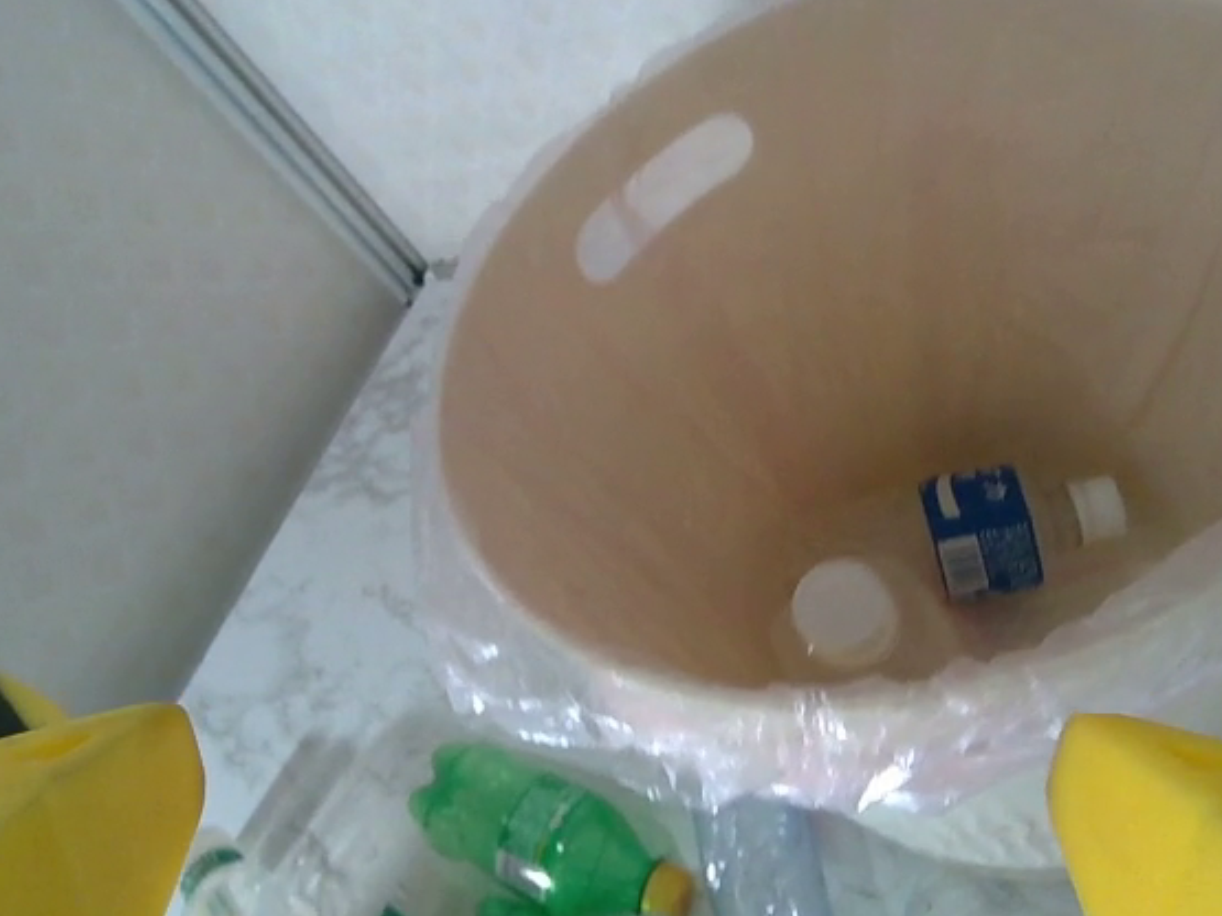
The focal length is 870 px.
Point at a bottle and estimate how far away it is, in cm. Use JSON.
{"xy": [500, 815], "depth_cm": 45.0}
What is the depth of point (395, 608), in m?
0.656
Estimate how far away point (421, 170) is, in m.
0.821
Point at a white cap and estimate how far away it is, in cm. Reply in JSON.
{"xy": [844, 606], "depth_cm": 46.3}
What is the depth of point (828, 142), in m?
0.349
